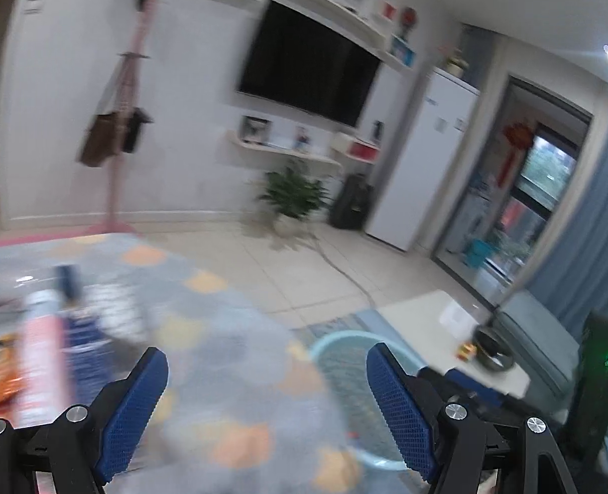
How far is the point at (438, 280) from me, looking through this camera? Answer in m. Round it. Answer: Close to 2.7 metres.
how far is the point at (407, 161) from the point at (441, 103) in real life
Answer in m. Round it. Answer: About 0.6 metres.
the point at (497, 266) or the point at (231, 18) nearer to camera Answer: The point at (231, 18) is nearer the lens.
